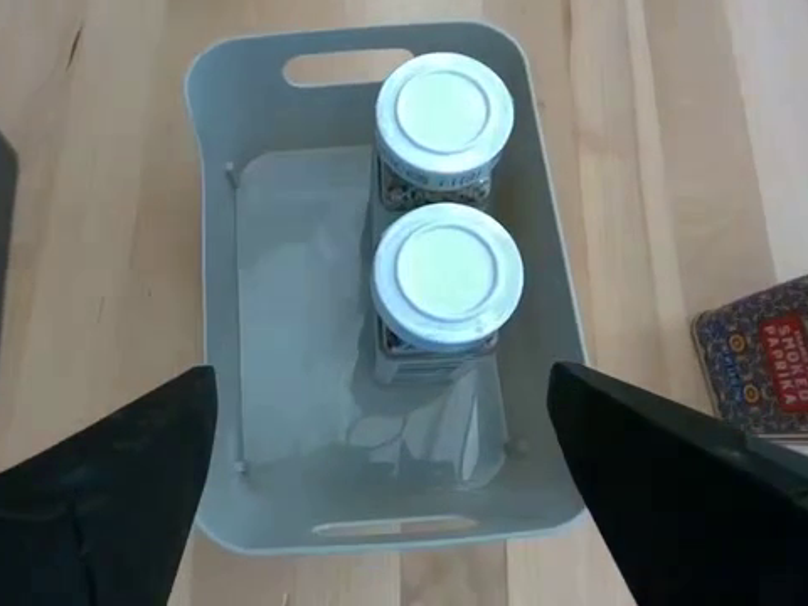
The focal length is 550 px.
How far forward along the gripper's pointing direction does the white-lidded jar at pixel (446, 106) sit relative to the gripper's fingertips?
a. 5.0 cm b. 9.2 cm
b

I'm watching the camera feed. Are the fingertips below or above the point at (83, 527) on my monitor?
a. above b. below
a

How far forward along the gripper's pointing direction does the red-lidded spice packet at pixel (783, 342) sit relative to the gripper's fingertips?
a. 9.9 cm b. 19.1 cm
a

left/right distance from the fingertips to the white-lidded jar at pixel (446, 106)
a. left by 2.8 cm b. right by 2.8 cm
b

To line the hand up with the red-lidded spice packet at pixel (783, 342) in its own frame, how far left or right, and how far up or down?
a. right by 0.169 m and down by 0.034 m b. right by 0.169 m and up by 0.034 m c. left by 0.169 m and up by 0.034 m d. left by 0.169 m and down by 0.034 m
a

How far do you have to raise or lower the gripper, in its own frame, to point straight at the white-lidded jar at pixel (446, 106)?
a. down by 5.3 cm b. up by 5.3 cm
b

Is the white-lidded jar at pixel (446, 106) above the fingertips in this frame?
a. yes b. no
a

